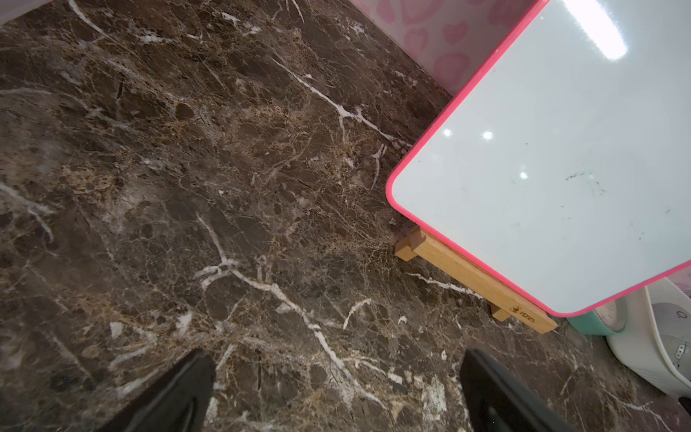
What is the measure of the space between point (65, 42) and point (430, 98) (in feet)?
1.435

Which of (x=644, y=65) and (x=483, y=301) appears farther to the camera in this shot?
(x=483, y=301)

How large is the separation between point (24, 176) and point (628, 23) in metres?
0.396

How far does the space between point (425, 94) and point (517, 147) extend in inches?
10.23

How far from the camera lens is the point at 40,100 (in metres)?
0.190

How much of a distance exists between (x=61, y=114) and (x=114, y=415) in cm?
20.5

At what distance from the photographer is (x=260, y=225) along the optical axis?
23.8 cm

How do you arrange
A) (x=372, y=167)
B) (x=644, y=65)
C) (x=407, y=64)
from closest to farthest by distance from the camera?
(x=644, y=65), (x=372, y=167), (x=407, y=64)

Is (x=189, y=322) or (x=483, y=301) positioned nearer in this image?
(x=189, y=322)

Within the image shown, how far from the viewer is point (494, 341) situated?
0.327 m

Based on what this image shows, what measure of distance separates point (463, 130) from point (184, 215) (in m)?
0.231

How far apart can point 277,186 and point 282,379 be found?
0.518ft

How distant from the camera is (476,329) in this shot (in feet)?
1.048

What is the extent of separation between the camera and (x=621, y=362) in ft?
1.427

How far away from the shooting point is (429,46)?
44.8 centimetres

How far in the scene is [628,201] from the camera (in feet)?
0.735

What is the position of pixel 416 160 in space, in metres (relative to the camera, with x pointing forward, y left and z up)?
(0.222, -0.059, 0.044)

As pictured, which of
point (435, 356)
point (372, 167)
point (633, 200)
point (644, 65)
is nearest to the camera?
point (644, 65)

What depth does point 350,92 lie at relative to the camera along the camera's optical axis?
1.153 ft

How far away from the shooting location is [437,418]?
260 mm

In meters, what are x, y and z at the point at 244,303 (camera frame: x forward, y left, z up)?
(0.212, 0.082, -0.066)

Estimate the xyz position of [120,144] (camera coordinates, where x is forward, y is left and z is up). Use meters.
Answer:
(0.206, 0.181, 0.054)

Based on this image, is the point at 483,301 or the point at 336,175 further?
the point at 483,301
